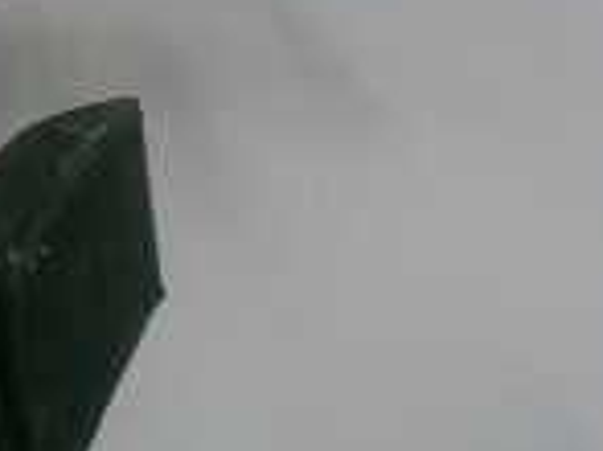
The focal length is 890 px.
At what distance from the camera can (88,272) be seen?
0.088 metres

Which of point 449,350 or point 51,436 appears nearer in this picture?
point 51,436

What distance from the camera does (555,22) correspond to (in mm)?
458

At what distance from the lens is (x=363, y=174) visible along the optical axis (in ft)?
1.231

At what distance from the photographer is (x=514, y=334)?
0.966ft

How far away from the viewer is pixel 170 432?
0.283 metres

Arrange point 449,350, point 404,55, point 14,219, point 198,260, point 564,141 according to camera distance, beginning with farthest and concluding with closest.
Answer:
point 404,55 → point 564,141 → point 198,260 → point 449,350 → point 14,219

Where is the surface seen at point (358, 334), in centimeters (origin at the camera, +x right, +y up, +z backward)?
(2.1, -3.6, -30.5)

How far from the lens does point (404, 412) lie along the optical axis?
0.276 meters

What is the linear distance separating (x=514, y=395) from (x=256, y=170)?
0.160 meters

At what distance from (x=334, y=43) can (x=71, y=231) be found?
1.295 feet

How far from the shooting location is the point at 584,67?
421 millimetres

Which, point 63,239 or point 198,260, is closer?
point 63,239

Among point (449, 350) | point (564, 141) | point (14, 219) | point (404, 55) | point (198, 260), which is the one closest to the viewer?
point (14, 219)

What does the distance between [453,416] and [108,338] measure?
0.639 ft

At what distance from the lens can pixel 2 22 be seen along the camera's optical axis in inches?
20.55

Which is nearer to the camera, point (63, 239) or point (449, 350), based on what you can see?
point (63, 239)

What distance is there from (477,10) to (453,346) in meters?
0.247

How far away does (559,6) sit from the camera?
18.67 inches

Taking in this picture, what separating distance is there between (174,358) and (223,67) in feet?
0.636

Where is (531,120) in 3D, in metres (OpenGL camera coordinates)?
(0.104, 0.047, -0.391)

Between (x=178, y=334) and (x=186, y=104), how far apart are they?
0.150 m

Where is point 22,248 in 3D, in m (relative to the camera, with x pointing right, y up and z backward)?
(-0.022, -0.002, -0.075)
